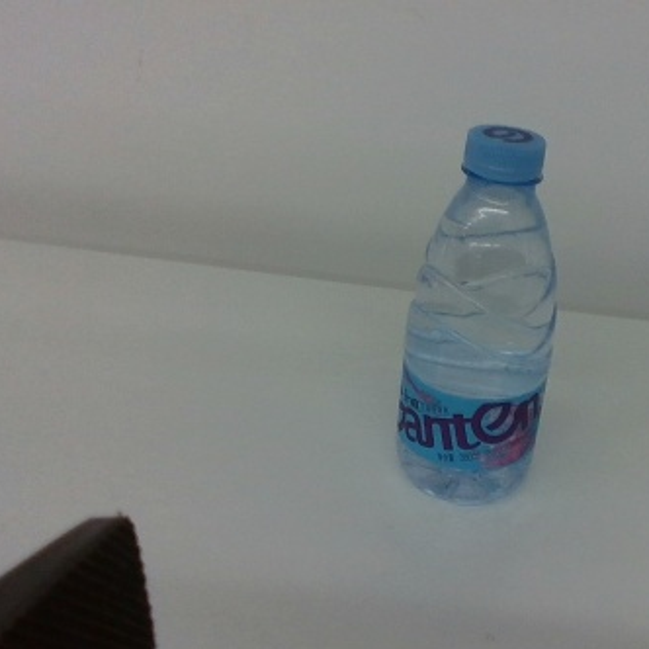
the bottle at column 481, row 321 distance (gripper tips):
23.1 cm
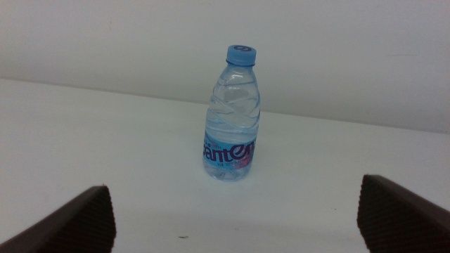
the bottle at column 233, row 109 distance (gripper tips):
23.0 cm
